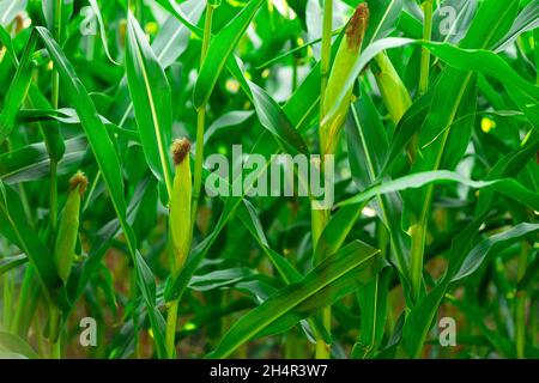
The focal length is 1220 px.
### Is the plant stem seen at (521, 304)'s width under 0.03ft?
(a) Yes
(b) No
b

### Give me the depth of the corn husk seen at (180, 205).
(a) 3.4ft
(b) 7.3ft
b

### How long is the young corn ear seen at (340, 79) in reality?
(a) 1.7ft
(b) 1.2ft
(c) 0.9ft
c

